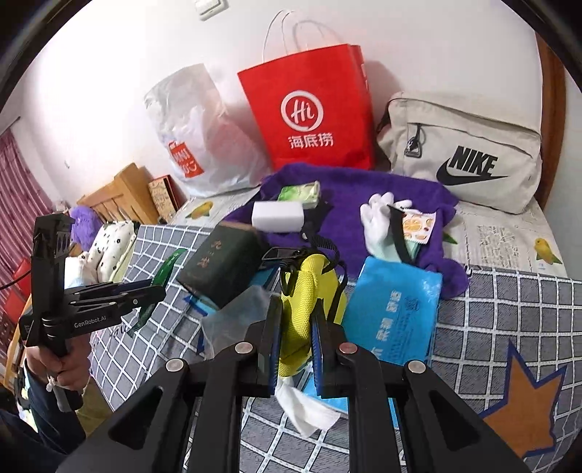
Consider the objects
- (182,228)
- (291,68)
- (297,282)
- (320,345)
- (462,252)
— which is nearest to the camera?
(320,345)

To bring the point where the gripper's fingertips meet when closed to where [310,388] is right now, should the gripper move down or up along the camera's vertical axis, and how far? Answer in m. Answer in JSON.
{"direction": "down", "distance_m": 0.081}

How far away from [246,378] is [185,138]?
486mm

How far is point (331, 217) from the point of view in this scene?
37.2 cm

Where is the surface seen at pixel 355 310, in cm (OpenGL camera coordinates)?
(5.6, -5.8, -19.7)

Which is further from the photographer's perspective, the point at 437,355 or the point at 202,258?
the point at 202,258

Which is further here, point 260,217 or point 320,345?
point 260,217

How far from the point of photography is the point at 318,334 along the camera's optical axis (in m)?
0.085

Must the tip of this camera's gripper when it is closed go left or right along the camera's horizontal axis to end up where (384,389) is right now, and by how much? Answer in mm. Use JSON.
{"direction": "right", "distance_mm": 25}

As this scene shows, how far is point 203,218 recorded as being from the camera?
0.491 metres

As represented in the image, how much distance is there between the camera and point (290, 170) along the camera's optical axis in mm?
472

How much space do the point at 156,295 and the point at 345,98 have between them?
0.406 metres

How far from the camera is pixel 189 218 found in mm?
512

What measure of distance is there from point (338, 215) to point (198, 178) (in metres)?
0.342

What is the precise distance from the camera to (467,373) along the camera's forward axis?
0.156 m

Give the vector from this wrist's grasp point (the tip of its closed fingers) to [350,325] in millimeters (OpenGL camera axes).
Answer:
(48, -33, -59)

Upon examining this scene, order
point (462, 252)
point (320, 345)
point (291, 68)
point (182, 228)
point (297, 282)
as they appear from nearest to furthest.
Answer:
point (320, 345)
point (297, 282)
point (462, 252)
point (291, 68)
point (182, 228)

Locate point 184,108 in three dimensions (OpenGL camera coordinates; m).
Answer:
(-0.229, 0.288, -0.355)

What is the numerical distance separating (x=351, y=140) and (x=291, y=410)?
1.406 feet

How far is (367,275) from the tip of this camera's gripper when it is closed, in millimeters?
114

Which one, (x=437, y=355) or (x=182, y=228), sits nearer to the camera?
(x=437, y=355)

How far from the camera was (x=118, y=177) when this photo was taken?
2.367 ft

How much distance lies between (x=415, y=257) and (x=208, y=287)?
0.871ft

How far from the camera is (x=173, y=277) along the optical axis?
376mm

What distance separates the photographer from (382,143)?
1.245 feet

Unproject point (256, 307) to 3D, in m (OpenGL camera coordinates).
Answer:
(-0.050, -0.079, -0.281)

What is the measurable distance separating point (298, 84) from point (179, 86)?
239 mm
